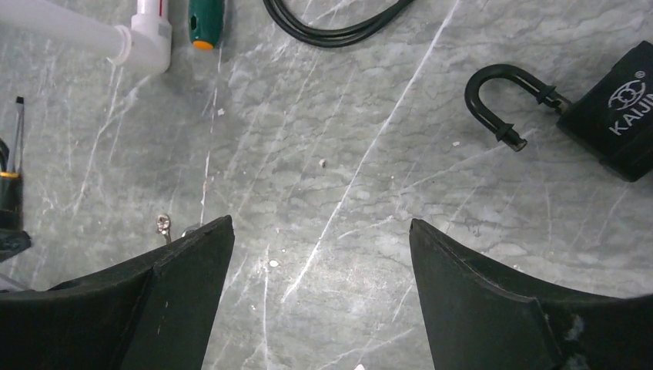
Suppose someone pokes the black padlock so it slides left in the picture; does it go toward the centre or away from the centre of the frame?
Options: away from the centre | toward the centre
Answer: toward the centre
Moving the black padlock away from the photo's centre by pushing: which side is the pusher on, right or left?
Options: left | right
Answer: left
